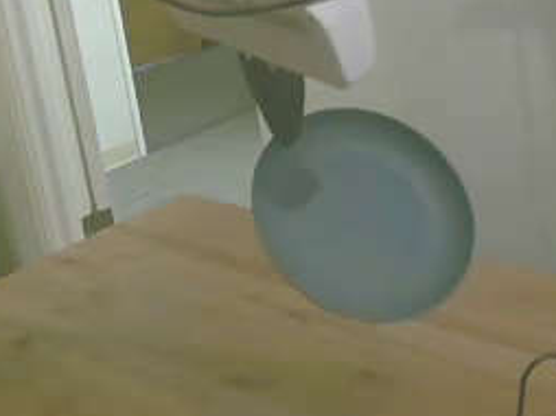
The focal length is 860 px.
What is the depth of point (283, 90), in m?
0.679
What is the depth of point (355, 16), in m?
0.589
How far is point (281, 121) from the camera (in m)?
0.708
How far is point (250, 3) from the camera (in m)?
0.635
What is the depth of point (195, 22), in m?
0.700
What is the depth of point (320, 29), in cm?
57.9
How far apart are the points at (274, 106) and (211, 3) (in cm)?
9.9
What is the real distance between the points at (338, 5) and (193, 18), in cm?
16.5
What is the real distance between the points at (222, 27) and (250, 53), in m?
0.031
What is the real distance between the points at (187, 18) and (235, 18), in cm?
6.6
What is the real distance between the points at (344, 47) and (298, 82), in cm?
10.9
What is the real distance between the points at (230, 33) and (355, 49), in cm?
12.1
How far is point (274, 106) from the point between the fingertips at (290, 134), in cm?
4.1
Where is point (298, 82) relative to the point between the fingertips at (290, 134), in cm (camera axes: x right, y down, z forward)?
0.8, -4.4, -4.3
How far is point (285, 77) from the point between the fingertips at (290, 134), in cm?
7.7
